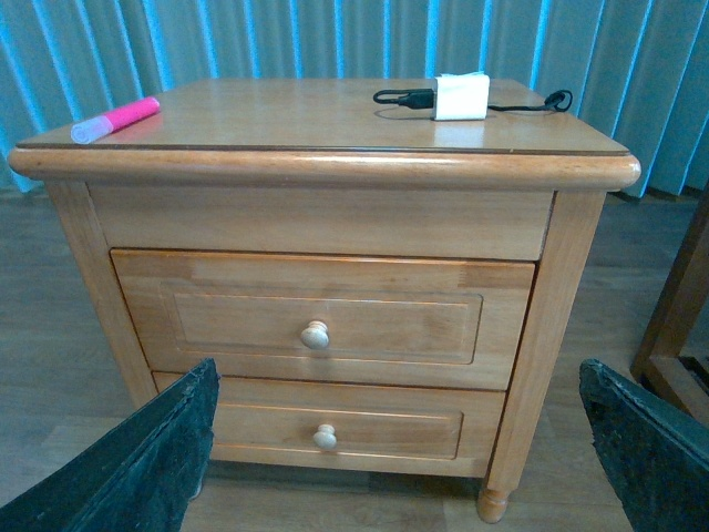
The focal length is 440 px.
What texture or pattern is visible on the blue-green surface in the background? Vertical folds or ridges
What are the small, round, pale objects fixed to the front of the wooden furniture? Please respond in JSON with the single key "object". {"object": "drawer knobs"}
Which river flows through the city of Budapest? The Danube
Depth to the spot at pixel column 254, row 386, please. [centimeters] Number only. 47.4
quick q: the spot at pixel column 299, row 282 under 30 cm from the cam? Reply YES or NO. NO.
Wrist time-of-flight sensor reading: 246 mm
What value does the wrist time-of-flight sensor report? The wrist time-of-flight sensor reports 246 mm.
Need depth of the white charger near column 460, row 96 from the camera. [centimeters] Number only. 39.5
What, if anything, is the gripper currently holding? Nothing
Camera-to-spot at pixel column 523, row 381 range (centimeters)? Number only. 43.3
